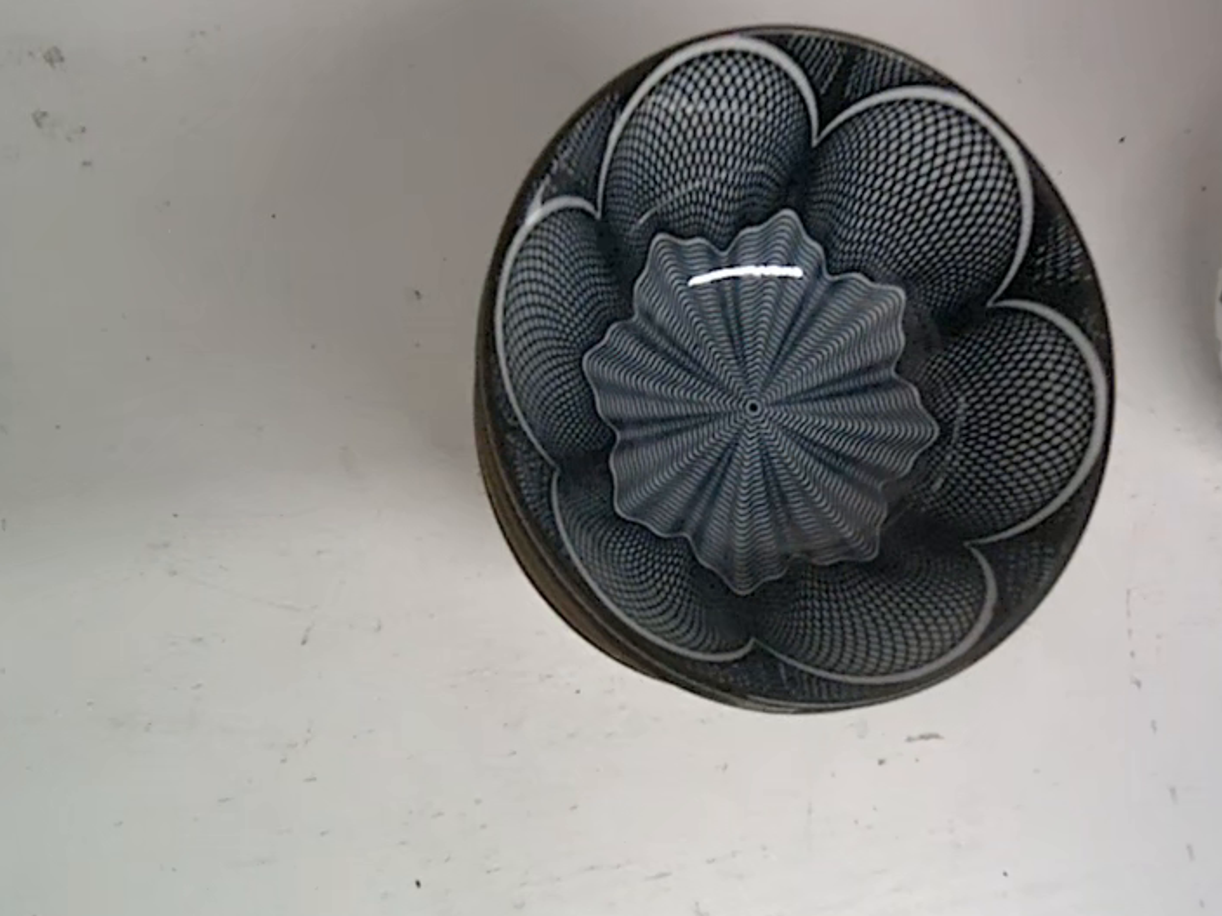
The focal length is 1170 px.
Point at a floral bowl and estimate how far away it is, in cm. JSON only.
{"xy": [798, 372], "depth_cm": 24.9}
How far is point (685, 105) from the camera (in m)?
0.214
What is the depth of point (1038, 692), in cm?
32.4
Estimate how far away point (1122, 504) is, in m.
0.335
